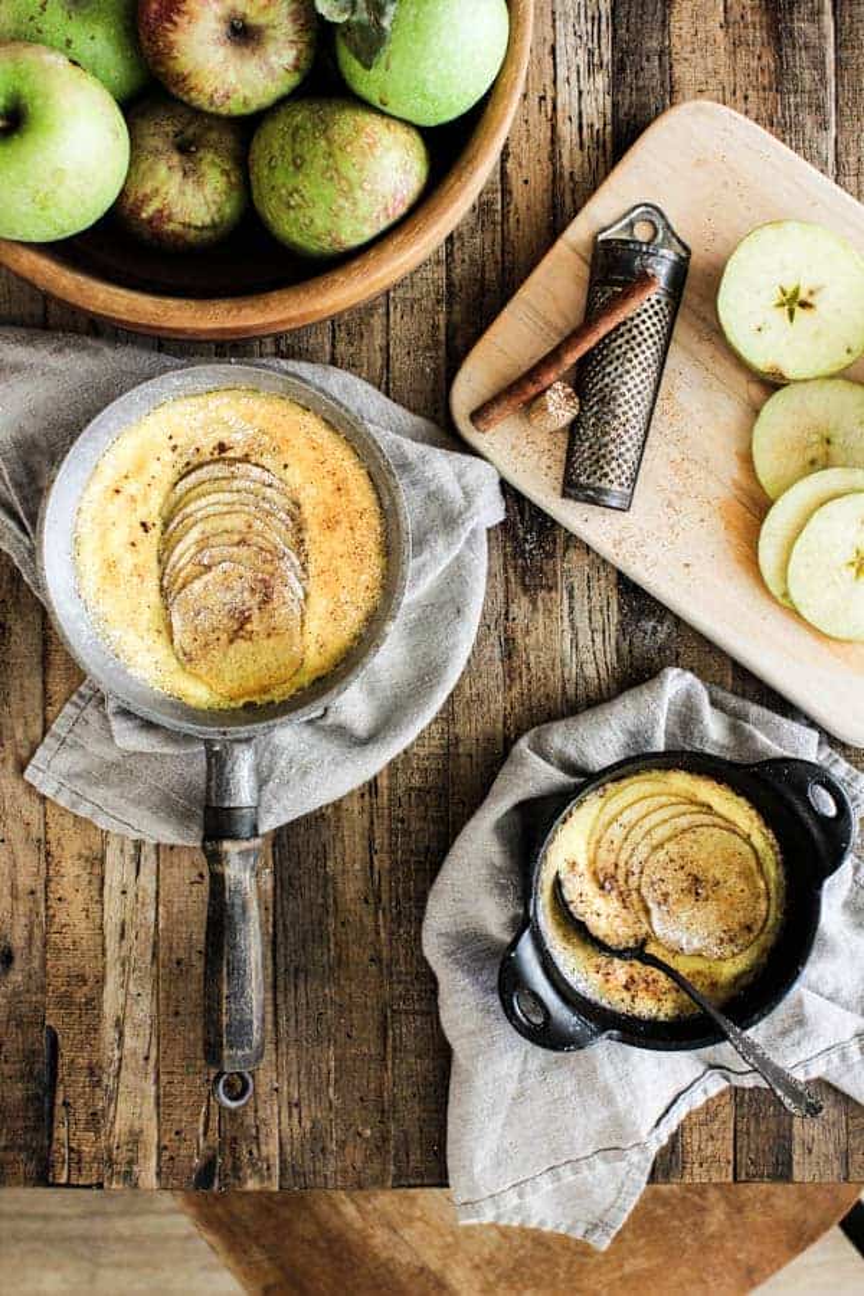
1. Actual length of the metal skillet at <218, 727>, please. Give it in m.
Estimated 0.336 m.
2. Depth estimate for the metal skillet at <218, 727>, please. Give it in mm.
849 mm, roughly.
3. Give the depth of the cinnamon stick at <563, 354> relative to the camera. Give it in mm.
Estimated at 884 mm.
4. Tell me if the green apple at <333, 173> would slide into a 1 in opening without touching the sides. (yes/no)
No.
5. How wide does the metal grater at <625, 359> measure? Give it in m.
Somewhere near 0.035 m.
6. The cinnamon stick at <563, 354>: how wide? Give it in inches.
My estimate is 0.4 in.
